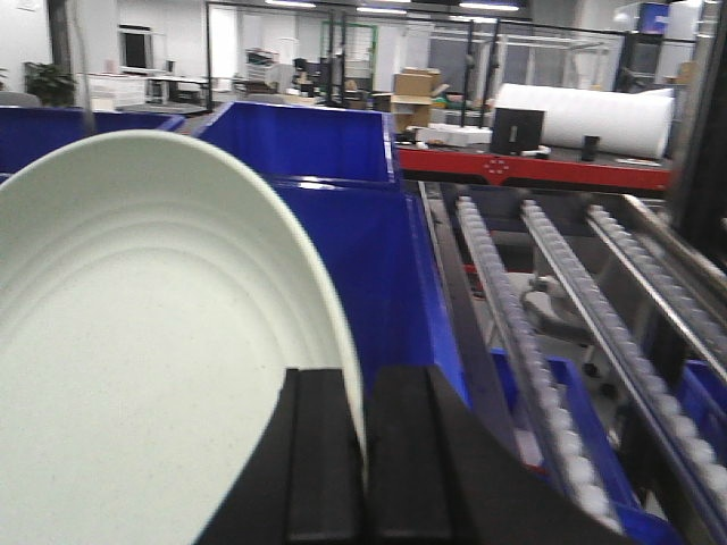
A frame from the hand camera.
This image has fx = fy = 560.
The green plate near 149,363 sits 18.7 cm from the camera.
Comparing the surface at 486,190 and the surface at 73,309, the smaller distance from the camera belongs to the surface at 73,309.
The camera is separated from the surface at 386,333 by 78.2 cm.
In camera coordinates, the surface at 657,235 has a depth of 114.7 cm.
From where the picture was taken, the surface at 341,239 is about 80.2 cm away.
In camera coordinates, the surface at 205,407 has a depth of 17.7 cm.
